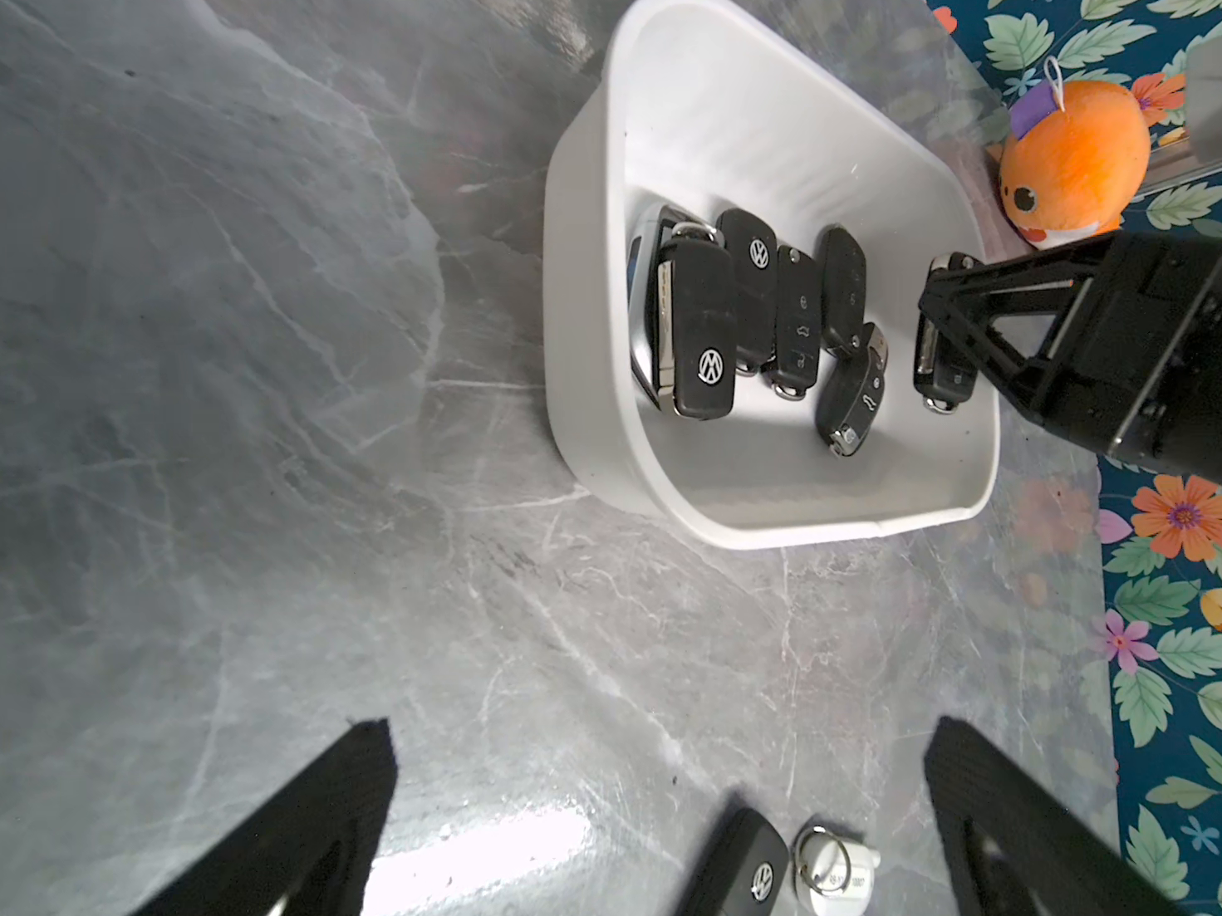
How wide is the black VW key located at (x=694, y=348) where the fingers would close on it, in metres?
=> Around 0.031 metres
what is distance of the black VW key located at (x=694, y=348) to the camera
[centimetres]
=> Around 20.9 centimetres
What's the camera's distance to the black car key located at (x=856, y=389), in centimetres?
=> Around 28.7 centimetres
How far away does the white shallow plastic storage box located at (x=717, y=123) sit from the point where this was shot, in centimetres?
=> Around 22.4 centimetres
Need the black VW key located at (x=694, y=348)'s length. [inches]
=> Around 2.8 inches
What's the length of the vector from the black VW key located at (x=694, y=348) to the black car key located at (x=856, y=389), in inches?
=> Around 4.6 inches
